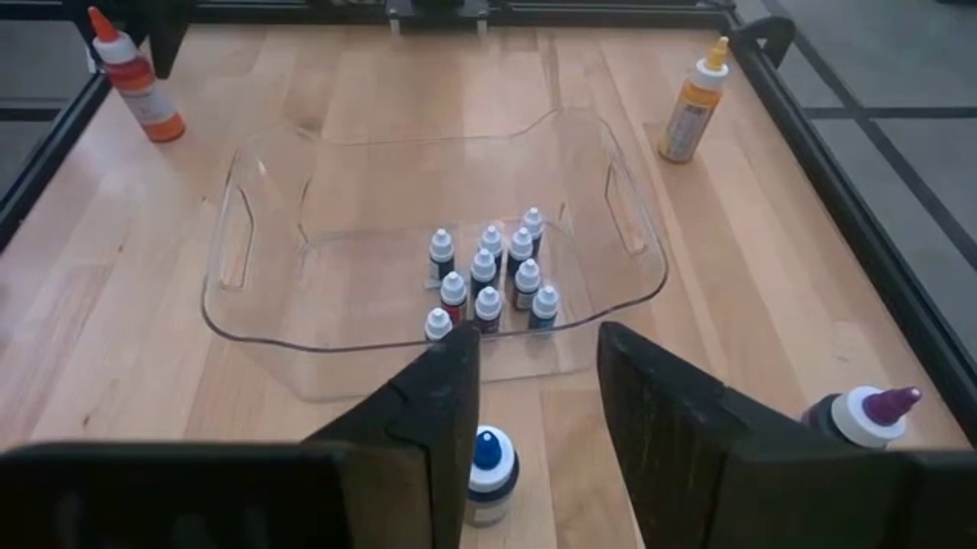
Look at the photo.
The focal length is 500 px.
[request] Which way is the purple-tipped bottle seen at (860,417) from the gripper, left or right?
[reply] right
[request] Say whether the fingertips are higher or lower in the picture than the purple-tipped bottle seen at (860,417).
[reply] higher
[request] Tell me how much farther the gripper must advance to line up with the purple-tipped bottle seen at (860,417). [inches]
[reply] 4.6 inches
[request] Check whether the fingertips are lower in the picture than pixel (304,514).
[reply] no
